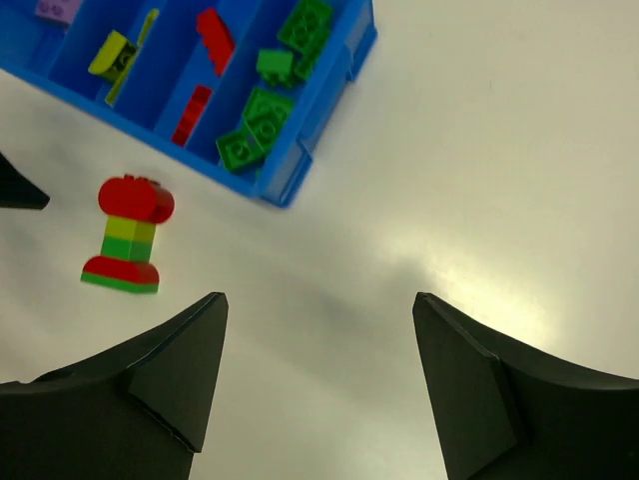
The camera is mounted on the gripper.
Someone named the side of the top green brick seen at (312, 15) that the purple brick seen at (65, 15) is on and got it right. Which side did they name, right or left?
left

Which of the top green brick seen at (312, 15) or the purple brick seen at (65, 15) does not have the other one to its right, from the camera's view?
the top green brick

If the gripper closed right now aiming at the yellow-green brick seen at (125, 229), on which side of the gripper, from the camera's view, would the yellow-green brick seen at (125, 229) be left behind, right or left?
left

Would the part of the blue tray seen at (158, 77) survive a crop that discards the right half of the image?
yes

